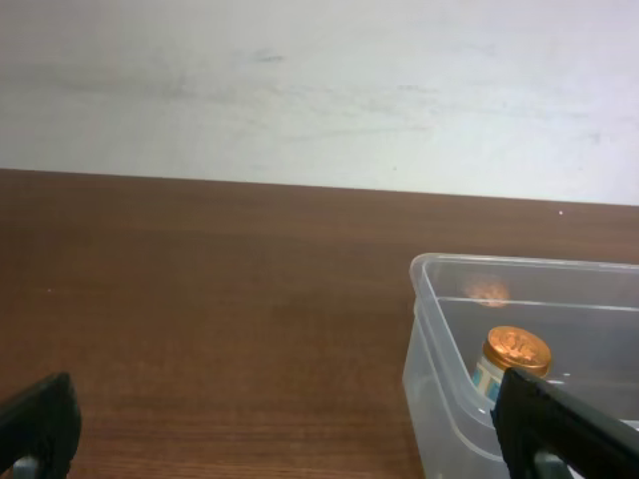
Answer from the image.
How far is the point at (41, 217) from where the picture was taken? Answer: 19.4 inches
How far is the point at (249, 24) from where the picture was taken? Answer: 21.3 inches
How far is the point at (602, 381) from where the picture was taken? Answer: 13.4 inches
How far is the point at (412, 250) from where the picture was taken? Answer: 19.8 inches
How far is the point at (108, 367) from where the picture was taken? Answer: 12.1 inches
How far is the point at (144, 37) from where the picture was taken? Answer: 21.3 inches
